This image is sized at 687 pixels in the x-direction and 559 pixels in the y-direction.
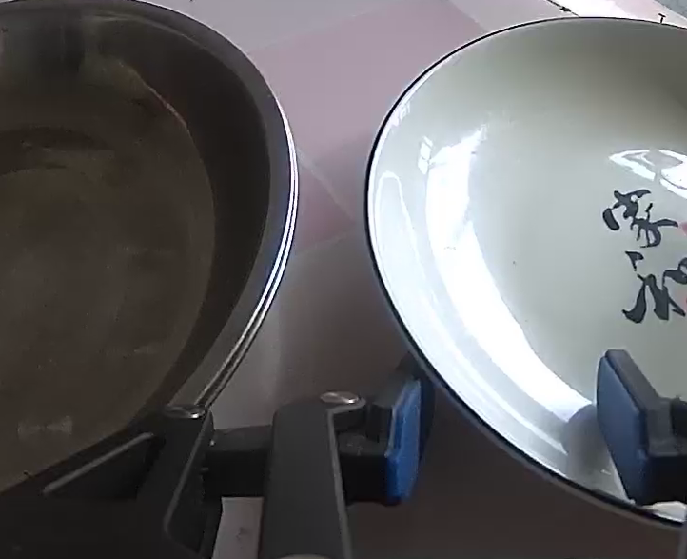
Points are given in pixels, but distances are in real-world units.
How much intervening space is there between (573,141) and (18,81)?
0.186 m

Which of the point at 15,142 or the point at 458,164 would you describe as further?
the point at 15,142

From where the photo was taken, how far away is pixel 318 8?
284mm

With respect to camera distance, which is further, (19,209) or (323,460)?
(19,209)

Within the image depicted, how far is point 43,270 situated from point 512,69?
0.499ft

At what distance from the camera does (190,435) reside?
0.095m

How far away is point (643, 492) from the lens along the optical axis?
9.6 centimetres

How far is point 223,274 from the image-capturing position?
0.182 meters

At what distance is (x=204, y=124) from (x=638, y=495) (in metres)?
0.157

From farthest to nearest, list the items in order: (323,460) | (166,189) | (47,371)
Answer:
(166,189) > (47,371) > (323,460)

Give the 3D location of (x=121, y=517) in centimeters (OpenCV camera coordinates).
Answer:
(-2.6, 2.6, 7.4)

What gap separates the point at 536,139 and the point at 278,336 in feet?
0.301

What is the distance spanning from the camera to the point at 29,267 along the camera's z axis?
0.200m

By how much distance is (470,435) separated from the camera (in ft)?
0.540

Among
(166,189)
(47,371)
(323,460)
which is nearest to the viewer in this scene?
(323,460)

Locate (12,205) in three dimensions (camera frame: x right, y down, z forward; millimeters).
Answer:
(-109, -21, 212)

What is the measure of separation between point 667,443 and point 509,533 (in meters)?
0.068

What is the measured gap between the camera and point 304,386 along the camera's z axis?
17.9cm

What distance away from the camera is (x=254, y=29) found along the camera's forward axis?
0.274 m

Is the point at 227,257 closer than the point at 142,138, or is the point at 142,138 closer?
the point at 227,257

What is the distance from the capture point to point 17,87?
223 mm

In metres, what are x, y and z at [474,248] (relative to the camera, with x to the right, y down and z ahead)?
(0.033, -0.008, 0.176)
